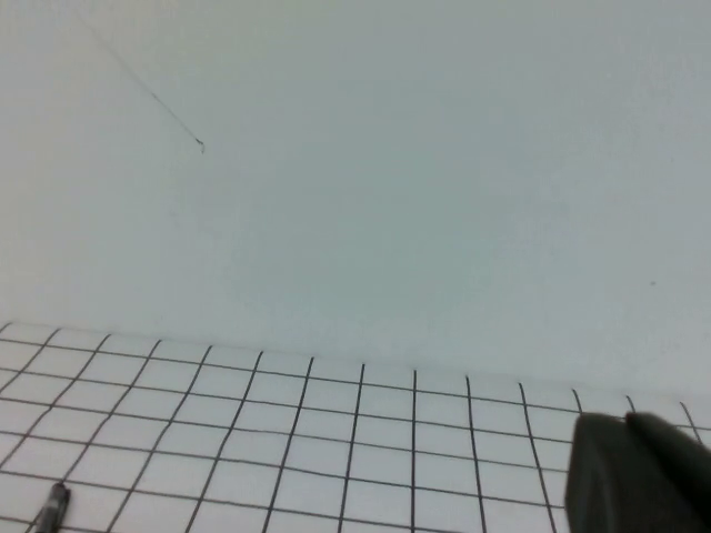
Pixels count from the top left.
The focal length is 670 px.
Q: does the surface at (368, 240) sit further than 40 centimeters away from the lens
Return a boolean.
A: True
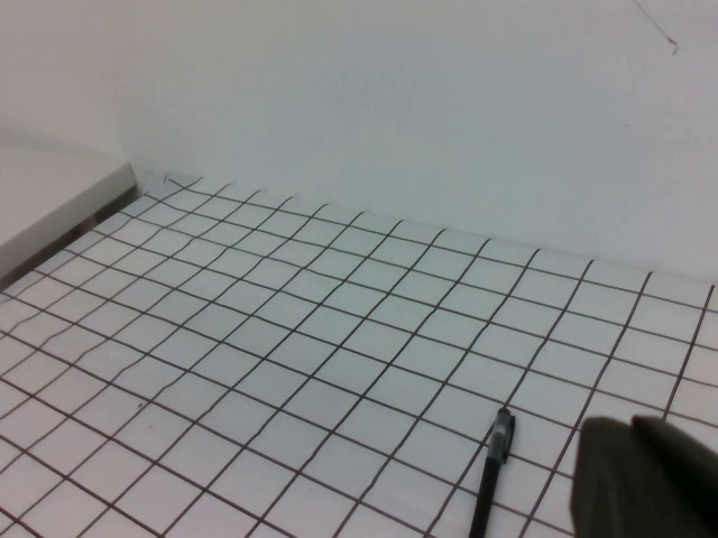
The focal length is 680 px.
Q: does the surface at (186, 246) sit further than 100 centimeters away from the lens
Return a boolean.
A: False
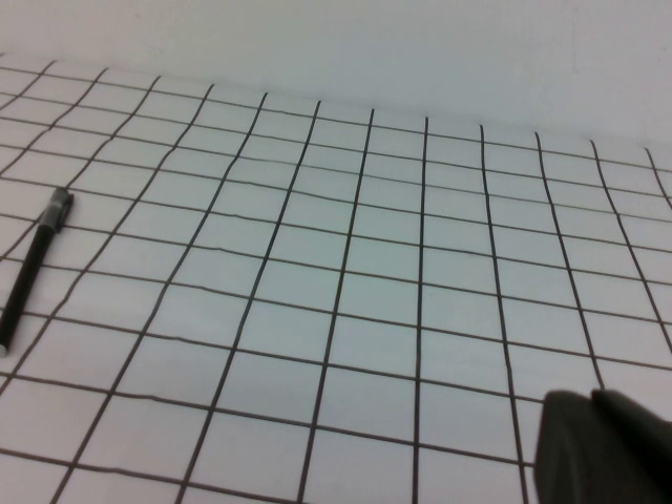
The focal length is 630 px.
Q: does the surface at (550, 419) sit further than 20 centimeters away from the lens
Return a boolean.
A: False
